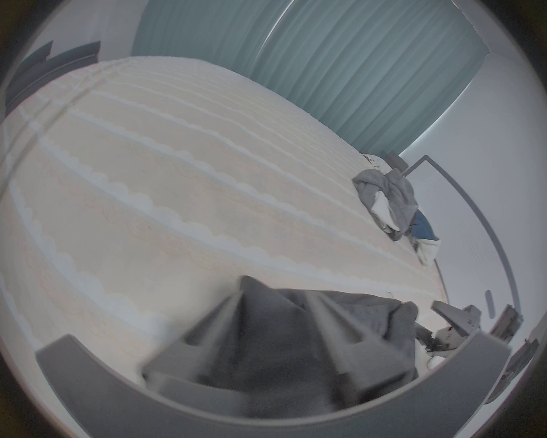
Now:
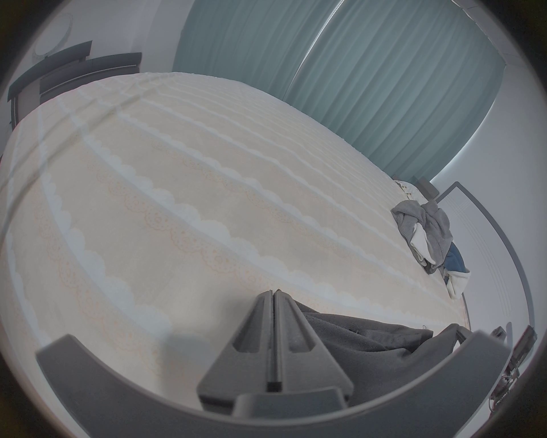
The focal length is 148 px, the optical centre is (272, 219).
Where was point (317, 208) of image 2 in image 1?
[256, 175]
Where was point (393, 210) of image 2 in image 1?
[354, 180]
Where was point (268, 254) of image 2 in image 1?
[190, 220]
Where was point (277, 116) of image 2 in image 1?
[232, 91]
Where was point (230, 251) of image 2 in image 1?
[152, 220]
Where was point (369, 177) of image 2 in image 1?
[330, 148]
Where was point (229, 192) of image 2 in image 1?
[159, 166]
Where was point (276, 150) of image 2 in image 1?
[220, 123]
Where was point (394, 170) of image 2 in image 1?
[363, 145]
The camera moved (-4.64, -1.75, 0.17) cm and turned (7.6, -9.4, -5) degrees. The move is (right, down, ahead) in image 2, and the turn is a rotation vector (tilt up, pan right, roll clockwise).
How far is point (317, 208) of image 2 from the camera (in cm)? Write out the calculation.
Match in image 1: (256, 175)
Lens distortion: small
With the camera's turn undone = (256, 175) rotated by (-7.6, 9.4, 5) degrees = (283, 196)
Parallax in x = 283 − 317 = -34 px
Pixels from centre = 283 − 272 = 11 px
Depth = (focal length × move right − pixels from centre × move ahead) / parallax = (148 × (-4.64) − 11 × 0.17) / (-34) = (-686.72 − 1.87) / (-34) = -688.59 / (-34) = 20.3 cm
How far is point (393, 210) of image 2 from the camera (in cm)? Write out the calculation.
Match in image 1: (354, 180)
Lens distortion: too large to triangulate
Estimated depth ≈ 37.6 cm
